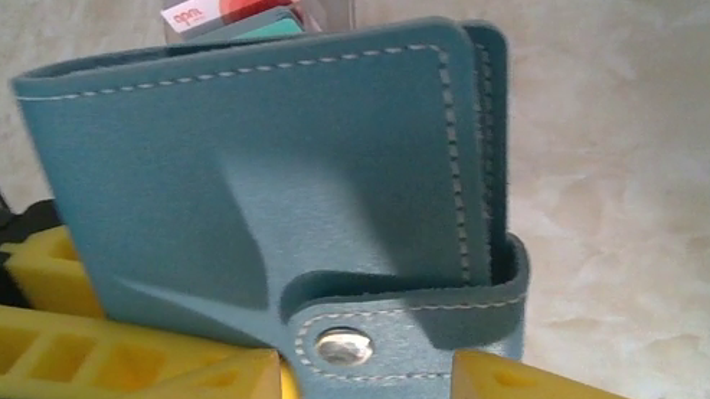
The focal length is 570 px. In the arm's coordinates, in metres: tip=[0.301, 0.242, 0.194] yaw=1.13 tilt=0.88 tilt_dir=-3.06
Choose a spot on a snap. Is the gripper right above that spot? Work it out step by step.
Snap: pixel (344, 349)
Where the gripper would land: (395, 374)
Gap right in the picture ≈ -0.008 m
Gap up in the picture ≈ 0.004 m
Picture right, in the arm's axes = (cos(yaw), sin(yaw)) = (cos(1.13), sin(1.13)) = (0.427, 0.904)
Picture up, in the arm's axes = (-sin(yaw), cos(yaw)) = (-0.904, 0.427)
Move = gap right × picture right + gap up × picture up = -0.008 × (0.427, 0.904) + 0.004 × (-0.904, 0.427) = (-0.007, -0.006) m
New position = tip + move = (0.301, 0.242) + (-0.007, -0.006) = (0.294, 0.236) m
Distance to move = √((-0.007)² + (-0.006)²) = 0.009 m
Lined up (within 0.02 m)? 0.009 < 0.02, so yes
